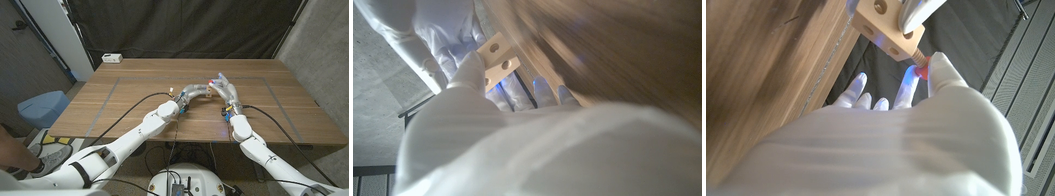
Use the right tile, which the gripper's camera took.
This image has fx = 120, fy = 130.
Depth estimate for the block at (890, 28), please.
9.4cm from the camera.
closer to camera: the surface at (1002, 8) or the surface at (994, 77)?
the surface at (1002, 8)
From the camera, how far is the surface at (1025, 28)?
I'd estimate 141.3cm.
The surface at (785, 99) closer than the surface at (955, 47)? Yes or no?
Yes
Judging from the image, how far is the surface at (994, 77) from the block at (890, 28)?
~179.5cm
how far apart the surface at (743, 75) and the surface at (1025, 28)
Approximately 233.9cm.
